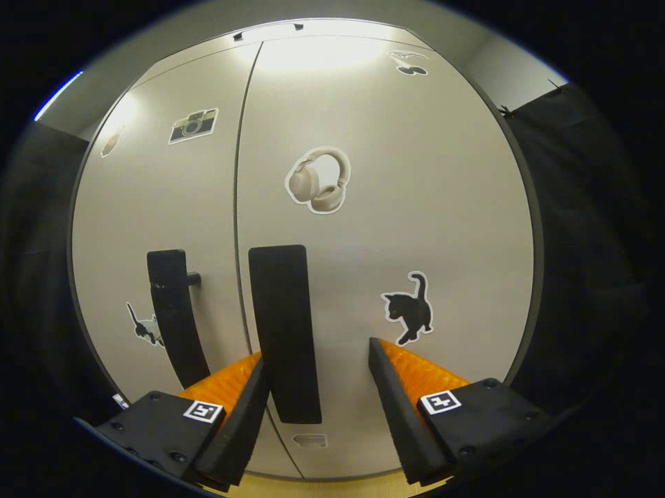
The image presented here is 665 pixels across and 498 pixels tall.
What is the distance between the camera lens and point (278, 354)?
0.369 ft

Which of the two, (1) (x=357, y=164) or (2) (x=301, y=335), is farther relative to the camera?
(1) (x=357, y=164)

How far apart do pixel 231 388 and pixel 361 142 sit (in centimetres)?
20.0

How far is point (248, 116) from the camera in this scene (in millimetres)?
150

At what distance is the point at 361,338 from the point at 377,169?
14.0 centimetres

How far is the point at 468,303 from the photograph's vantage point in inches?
5.90

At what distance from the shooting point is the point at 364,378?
147 millimetres

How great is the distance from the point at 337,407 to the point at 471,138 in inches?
11.85

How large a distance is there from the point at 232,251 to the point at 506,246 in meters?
0.224

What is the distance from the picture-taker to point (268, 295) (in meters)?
0.113

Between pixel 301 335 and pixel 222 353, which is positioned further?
pixel 222 353

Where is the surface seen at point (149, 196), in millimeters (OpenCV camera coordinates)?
(-162, -56, 143)

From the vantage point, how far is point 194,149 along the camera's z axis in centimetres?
14.7

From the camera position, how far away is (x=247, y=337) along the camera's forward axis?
146 mm

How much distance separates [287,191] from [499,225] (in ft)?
0.581

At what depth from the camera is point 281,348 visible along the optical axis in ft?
0.370

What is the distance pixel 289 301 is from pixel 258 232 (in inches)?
2.49

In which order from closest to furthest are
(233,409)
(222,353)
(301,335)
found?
1. (233,409)
2. (301,335)
3. (222,353)

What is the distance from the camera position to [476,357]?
149mm

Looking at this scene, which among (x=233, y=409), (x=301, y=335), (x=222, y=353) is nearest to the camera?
(x=233, y=409)

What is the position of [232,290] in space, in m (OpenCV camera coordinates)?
(-0.072, 0.034, 0.146)

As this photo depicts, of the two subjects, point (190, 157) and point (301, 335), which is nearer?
point (301, 335)

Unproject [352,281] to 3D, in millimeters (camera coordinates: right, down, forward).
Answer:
(14, 25, 148)
